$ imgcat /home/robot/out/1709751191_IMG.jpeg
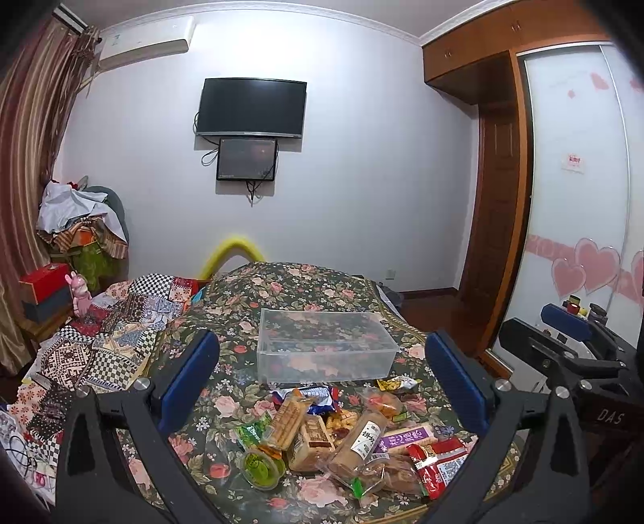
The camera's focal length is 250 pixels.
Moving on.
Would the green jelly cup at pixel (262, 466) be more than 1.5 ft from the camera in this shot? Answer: No
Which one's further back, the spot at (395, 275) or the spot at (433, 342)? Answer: The spot at (395, 275), by depth.
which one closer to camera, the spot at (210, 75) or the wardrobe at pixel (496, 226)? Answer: The closer one is the spot at (210, 75).
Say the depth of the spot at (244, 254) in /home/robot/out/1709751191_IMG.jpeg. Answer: Its depth is about 5.6 ft.
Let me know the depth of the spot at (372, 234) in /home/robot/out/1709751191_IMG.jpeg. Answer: 6.3 ft or so.
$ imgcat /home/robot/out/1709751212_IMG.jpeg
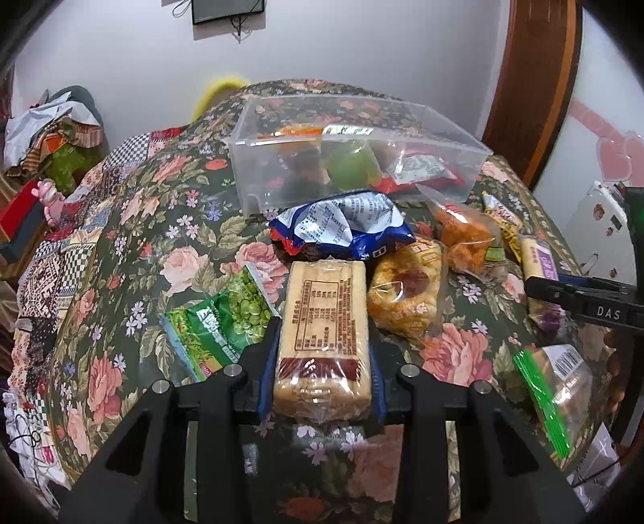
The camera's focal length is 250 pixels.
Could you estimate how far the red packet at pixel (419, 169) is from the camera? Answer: Around 0.7 ft.
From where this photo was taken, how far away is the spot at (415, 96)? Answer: Around 4.7 ft.
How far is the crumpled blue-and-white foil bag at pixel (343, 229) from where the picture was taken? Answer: I'd say 0.5 ft.
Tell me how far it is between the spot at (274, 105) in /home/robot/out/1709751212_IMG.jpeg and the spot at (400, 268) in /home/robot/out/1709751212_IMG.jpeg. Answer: approx 0.8 ft
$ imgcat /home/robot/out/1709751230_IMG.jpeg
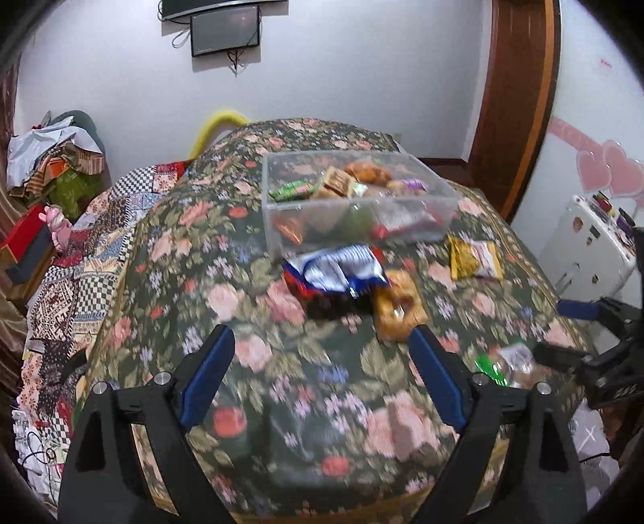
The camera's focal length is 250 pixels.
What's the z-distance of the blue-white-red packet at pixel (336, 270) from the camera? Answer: I'd estimate 0.7 ft.
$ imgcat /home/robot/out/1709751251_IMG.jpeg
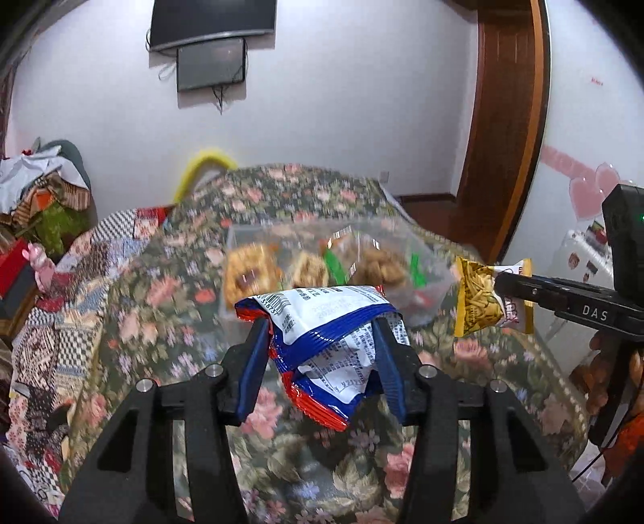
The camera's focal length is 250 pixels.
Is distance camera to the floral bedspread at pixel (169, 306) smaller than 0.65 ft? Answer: No
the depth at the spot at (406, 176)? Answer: I'd estimate 6.2 ft.
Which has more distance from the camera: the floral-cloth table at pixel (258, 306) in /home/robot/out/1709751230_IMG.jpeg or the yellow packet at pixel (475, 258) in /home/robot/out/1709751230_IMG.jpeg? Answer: The yellow packet is further away.
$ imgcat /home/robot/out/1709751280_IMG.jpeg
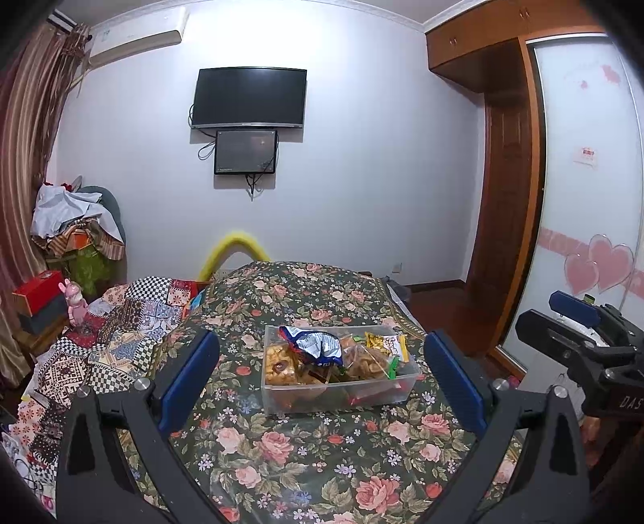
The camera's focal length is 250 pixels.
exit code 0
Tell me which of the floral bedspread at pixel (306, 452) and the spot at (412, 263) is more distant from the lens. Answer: The spot at (412, 263), it's more distant.
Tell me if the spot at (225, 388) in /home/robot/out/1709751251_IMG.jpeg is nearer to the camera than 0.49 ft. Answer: Yes
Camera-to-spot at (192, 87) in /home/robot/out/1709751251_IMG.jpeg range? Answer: It's 3.1 ft away.
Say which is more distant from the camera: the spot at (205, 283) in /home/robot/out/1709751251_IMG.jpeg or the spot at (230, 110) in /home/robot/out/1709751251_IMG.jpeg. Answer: The spot at (230, 110) in /home/robot/out/1709751251_IMG.jpeg, I'd say.
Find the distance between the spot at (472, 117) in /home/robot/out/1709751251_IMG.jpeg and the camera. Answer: It's 5.3 ft away.
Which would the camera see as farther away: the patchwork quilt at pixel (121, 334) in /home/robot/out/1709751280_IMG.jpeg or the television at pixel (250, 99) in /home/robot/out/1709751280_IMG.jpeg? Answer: The television is further.
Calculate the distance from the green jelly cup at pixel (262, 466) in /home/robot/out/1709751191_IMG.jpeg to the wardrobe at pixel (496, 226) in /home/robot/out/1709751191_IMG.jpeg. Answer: Straight line: 7.5 ft.
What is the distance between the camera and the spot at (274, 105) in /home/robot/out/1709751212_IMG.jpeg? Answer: I'd estimate 0.9 ft.
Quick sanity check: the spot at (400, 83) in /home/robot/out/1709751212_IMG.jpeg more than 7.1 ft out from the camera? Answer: No
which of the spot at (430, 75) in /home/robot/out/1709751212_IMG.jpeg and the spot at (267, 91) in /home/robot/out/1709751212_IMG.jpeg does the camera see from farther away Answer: I'd go with the spot at (430, 75) in /home/robot/out/1709751212_IMG.jpeg.
